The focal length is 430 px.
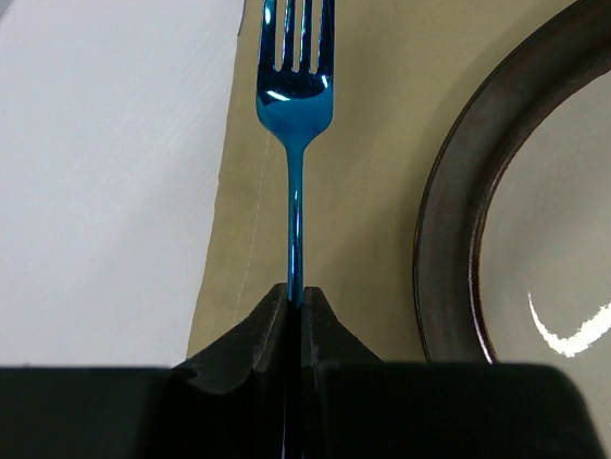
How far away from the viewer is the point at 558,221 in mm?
167

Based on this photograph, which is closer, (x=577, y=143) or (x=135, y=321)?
(x=577, y=143)

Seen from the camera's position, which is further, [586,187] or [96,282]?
[96,282]

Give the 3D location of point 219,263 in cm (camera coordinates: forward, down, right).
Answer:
(22.0, 1.8, -4.5)

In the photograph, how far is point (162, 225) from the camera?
0.232 meters

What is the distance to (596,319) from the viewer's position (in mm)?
165

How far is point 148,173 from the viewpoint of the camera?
0.764 ft

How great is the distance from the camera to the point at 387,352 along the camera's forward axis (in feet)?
0.646

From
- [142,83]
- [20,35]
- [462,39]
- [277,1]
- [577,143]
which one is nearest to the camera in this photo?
[277,1]

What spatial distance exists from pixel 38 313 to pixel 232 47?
0.197 metres

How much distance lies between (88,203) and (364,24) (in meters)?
0.178

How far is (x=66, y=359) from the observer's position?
0.840 ft

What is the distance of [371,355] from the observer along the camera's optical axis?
8.4 centimetres

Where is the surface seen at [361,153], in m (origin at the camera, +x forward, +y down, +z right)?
(0.197, -0.035, 0.026)

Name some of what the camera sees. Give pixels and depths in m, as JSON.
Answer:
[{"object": "striped mat", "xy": [351, 197], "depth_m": 0.199}, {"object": "shiny blue fork", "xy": [295, 88], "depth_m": 0.127}, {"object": "brown-rimmed plate", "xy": [558, 262], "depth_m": 0.168}]

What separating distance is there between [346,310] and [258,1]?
154 millimetres

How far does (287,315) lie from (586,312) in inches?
4.96

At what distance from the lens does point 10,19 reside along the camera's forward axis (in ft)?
0.839
